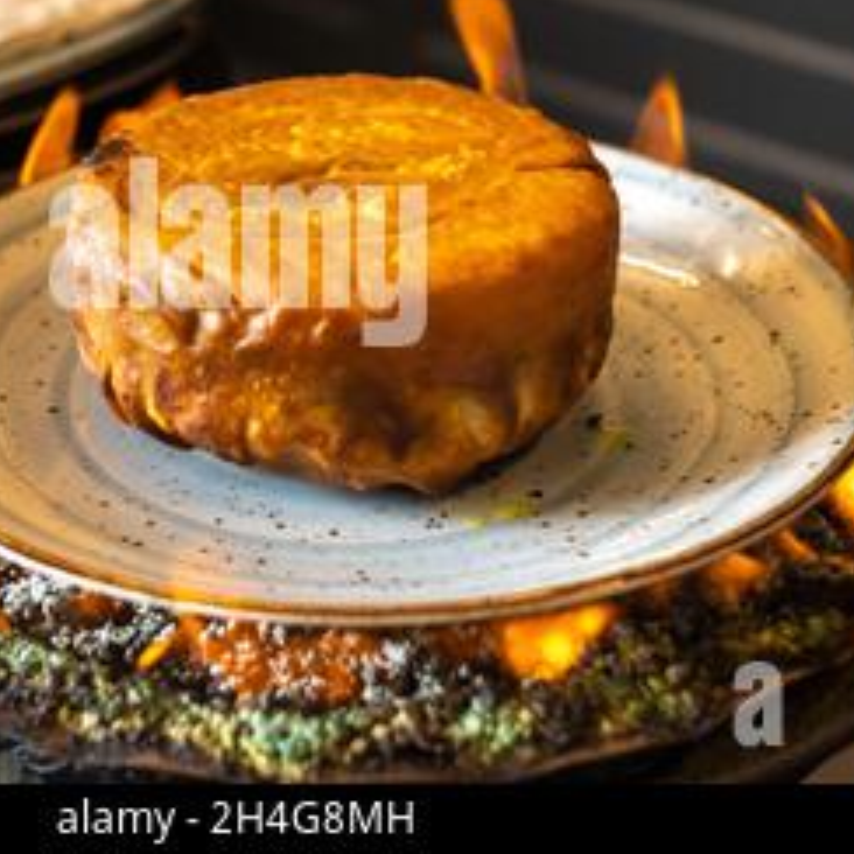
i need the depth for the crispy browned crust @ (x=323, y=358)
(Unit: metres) The depth is 0.826 metres.
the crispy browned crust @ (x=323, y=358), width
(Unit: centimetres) Best guess: 13.9 centimetres.
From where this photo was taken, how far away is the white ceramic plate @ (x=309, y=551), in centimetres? Looks like 82.5 centimetres.
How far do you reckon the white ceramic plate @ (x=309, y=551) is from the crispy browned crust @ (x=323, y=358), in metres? I'd say 0.049 metres.
